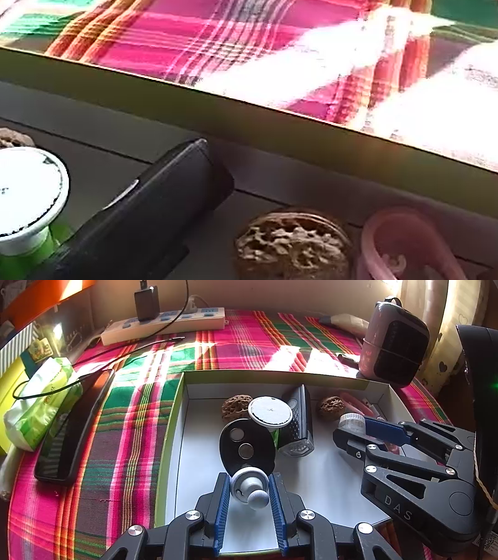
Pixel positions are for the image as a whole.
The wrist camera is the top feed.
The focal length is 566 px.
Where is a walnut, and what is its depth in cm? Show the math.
Pixel: (294, 252)
Edge pixels: (233, 257), (352, 259)
Span in pixels = √((352 - 233)² + (259 - 257)²) = 119 px
Actual span ≈ 2.8 cm
Distance from the camera = focal length · actual span / span in pixels = 566 · 2.8 / 119 = 13.3 cm
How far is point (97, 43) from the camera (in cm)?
22.3
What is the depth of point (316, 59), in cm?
22.0
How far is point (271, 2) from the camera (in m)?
0.25
